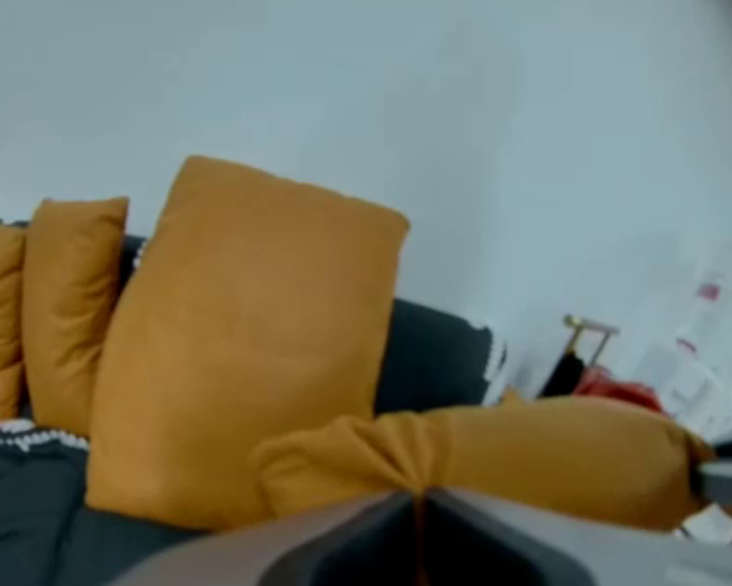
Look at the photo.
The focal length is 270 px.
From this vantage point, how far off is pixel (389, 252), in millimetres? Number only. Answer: 418
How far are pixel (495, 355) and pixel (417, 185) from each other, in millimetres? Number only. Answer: 407
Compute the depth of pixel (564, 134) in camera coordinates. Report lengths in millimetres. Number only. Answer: 508
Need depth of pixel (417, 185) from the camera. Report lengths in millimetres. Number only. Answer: 507
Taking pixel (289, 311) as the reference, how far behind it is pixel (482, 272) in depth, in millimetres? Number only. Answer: 256
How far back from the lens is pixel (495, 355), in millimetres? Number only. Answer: 580
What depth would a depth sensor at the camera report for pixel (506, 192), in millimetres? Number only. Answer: 537
